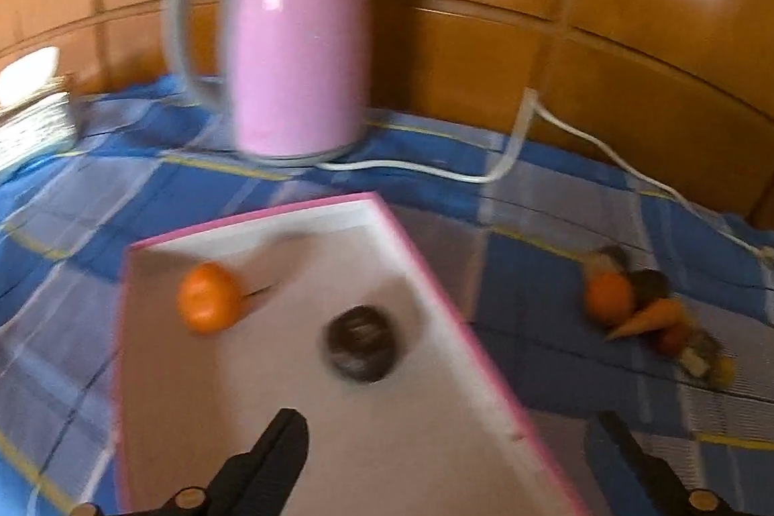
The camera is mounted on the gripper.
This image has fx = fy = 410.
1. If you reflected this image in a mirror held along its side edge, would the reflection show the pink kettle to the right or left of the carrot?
right
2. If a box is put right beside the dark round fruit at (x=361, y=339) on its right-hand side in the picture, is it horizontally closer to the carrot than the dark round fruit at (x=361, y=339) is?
yes
